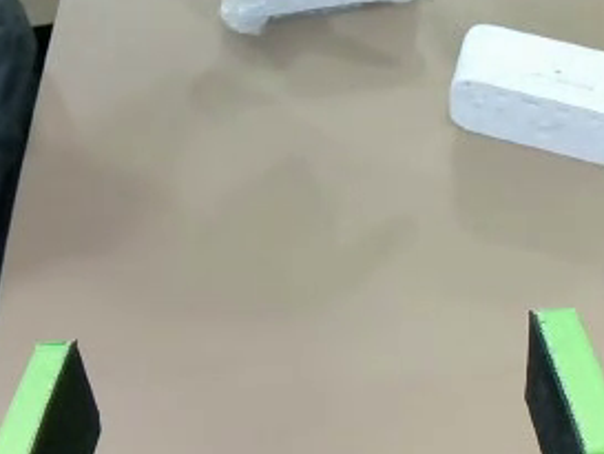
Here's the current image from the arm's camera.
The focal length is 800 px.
The spot at pixel (569, 235) — depth?
a: 5.1cm
b: 52.4cm
c: 11.1cm
d: 24.1cm
b: 52.4cm
How far back from the lens is the spot at pixel (275, 67)?
a: 61.4cm
b: 41.8cm
a: 61.4cm
I want to know how far the spot at pixel (310, 40) is from the camera.
a: 29.2cm
b: 62.0cm
b: 62.0cm
Depth estimate for the spot at pixel (16, 302), please.
a: 138.1cm
b: 55.9cm
c: 87.9cm
d: 35.6cm
b: 55.9cm
Which sits in front relative to the camera, the spot at pixel (346, 366) or the spot at pixel (189, 102)?
a: the spot at pixel (346, 366)
b: the spot at pixel (189, 102)
a: the spot at pixel (346, 366)
Estimate the camera's range to the spot at pixel (363, 242).
a: 28.7cm
b: 54.5cm
c: 103.5cm
d: 196.6cm
b: 54.5cm
